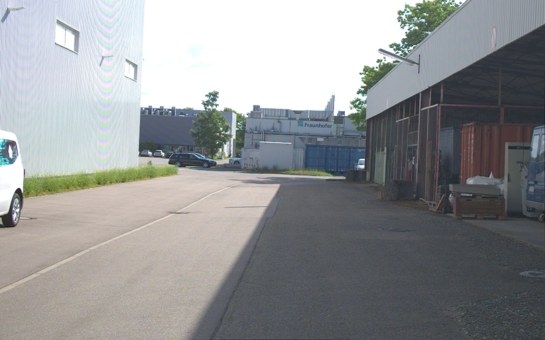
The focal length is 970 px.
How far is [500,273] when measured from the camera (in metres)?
13.1

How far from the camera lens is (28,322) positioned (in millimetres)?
8970

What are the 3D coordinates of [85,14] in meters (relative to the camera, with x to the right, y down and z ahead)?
(-8.21, -6.73, 43.20)

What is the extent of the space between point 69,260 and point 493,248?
725 cm

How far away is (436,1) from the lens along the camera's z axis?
219 feet

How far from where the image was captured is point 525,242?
695 inches

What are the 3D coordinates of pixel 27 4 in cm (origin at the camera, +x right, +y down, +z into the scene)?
(-856, -568, 3427)

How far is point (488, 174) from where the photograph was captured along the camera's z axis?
2809 centimetres

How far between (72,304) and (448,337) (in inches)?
153

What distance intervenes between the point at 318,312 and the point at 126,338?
86.9 inches

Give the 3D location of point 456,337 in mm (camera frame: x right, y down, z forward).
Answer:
(1603, 1464, 8372)

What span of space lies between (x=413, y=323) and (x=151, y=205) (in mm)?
19256

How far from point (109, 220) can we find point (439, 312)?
12954 mm

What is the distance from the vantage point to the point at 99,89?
1836 inches

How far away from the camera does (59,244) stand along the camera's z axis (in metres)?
15.7

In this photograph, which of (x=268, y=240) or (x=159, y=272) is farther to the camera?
(x=268, y=240)

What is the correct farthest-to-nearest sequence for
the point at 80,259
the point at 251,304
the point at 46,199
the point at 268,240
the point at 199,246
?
the point at 46,199 → the point at 268,240 → the point at 199,246 → the point at 80,259 → the point at 251,304

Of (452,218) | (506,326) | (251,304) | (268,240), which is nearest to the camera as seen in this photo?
(506,326)

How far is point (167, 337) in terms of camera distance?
27.0 feet

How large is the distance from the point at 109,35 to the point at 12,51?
15.9 metres

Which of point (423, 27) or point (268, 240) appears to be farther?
point (423, 27)

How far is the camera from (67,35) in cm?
4069

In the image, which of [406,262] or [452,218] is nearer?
[406,262]
